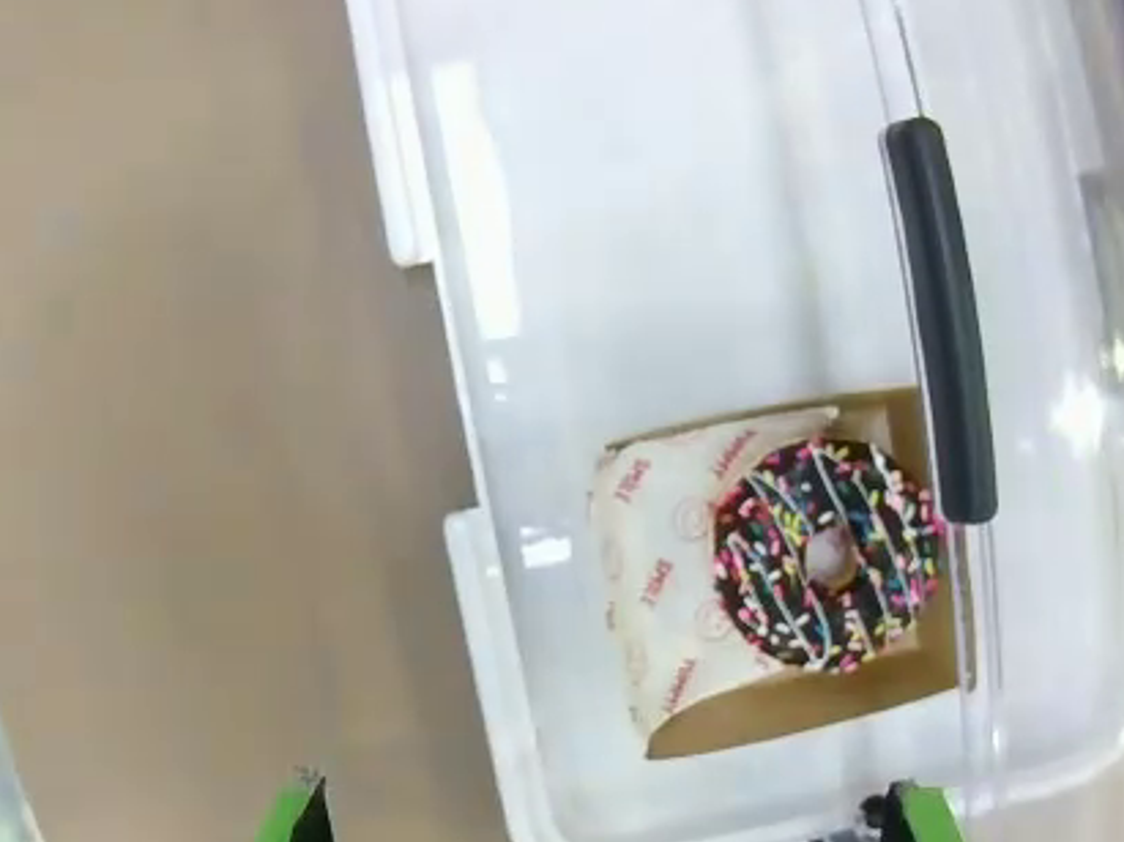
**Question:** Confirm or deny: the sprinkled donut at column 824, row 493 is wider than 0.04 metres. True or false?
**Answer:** True.

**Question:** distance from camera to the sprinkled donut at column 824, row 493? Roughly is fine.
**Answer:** 15 inches.

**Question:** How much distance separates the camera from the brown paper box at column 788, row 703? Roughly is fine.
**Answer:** 16 inches.

